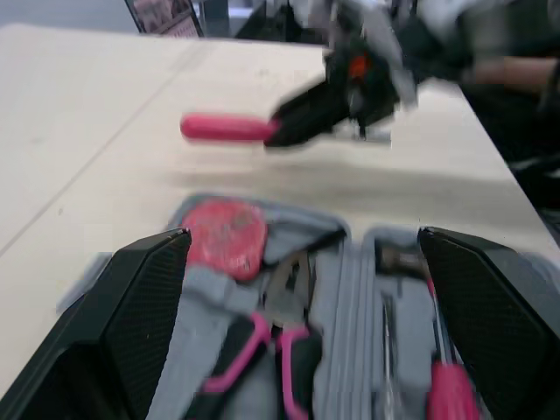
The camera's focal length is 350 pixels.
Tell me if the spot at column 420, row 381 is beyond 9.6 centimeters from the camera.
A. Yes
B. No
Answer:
A
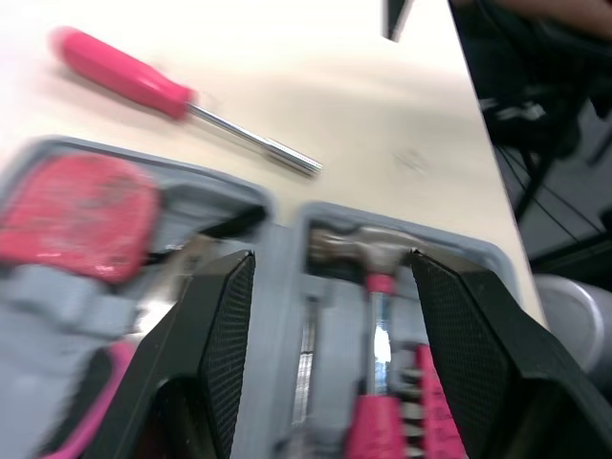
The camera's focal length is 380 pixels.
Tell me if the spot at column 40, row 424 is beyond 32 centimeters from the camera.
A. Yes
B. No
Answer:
B
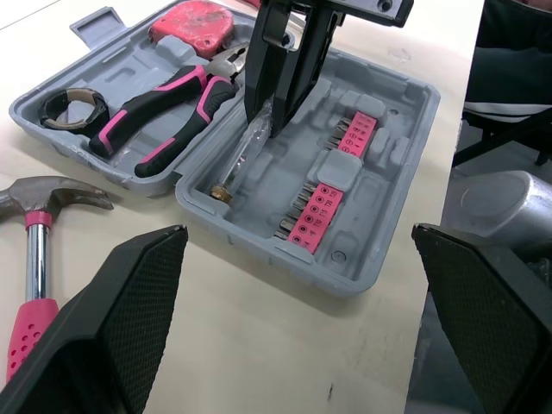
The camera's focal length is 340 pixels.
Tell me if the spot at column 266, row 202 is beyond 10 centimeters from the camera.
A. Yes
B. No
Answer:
A
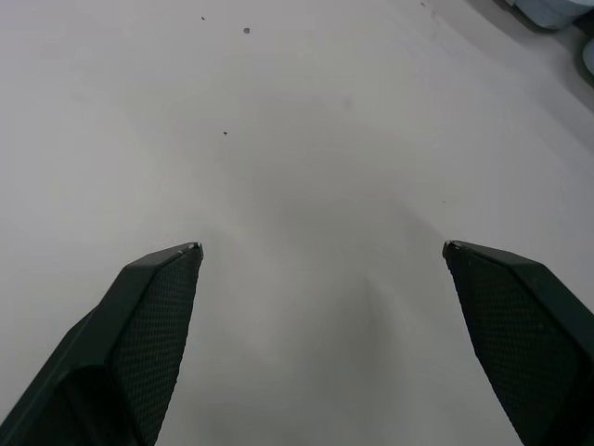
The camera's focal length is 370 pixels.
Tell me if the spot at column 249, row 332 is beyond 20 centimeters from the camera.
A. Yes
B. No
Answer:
B
